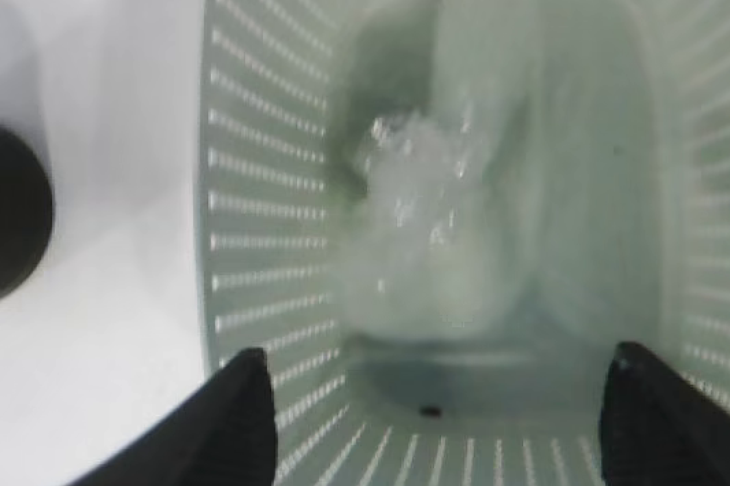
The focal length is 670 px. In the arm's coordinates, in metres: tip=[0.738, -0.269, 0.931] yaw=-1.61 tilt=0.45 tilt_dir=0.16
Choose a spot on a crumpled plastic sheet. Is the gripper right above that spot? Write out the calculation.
Crumpled plastic sheet: pixel (418, 182)
Spot straight below the gripper: (460, 294)
Gap right in the image ≈ -0.016 m
Gap up in the image ≈ 0.042 m
Image right, in the arm's axes = (cos(yaw), sin(yaw)) = (cos(-1.61), sin(-1.61)) = (-0.039, -0.999)
Image up, in the arm's axes = (-sin(yaw), cos(yaw)) = (0.999, -0.039)
Move = gap right × image right + gap up × image up = -0.016 × (-0.039, -0.999) + 0.042 × (0.999, -0.039) = (0.043, 0.014) m
Goal = tip + move = (0.738, -0.269) + (0.043, 0.014) = (0.781, -0.255) m
Distance to move = √(0.043² + 0.014²) = 0.045 m
Lined up (within 0.02 m)? 0.045 ≥ 0.02, so no
